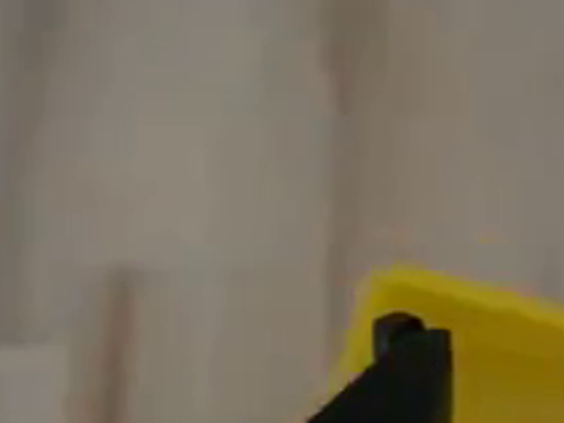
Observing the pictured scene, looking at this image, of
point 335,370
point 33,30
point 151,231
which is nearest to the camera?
point 335,370

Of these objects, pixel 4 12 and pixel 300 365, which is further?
pixel 4 12

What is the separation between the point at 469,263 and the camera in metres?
0.27

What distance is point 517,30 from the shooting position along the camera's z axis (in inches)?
11.35

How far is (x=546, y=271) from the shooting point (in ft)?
0.87

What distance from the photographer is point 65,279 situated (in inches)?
12.52

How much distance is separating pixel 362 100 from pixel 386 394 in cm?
22.8

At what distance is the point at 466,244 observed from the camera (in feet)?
0.90

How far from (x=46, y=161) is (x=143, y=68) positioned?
4.8 cm

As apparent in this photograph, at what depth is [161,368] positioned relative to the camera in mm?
298

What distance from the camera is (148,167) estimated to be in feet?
1.05

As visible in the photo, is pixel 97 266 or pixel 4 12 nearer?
pixel 97 266

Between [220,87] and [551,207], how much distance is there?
126mm

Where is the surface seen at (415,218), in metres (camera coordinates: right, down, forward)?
(0.045, 0.002, 0.283)

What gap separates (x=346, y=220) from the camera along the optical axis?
0.29 m

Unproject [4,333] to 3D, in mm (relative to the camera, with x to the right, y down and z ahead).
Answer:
(-94, 42, 320)

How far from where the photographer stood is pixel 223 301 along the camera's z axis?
297 mm

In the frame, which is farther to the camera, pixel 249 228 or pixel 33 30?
pixel 33 30

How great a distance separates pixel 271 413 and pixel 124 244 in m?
0.08

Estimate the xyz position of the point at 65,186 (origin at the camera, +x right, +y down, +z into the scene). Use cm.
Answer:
(-7.5, -0.9, 32.8)

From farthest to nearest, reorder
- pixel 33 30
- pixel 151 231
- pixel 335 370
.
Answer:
pixel 33 30 > pixel 151 231 > pixel 335 370

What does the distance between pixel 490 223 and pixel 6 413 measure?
0.572ft

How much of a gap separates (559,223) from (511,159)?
0.089ft
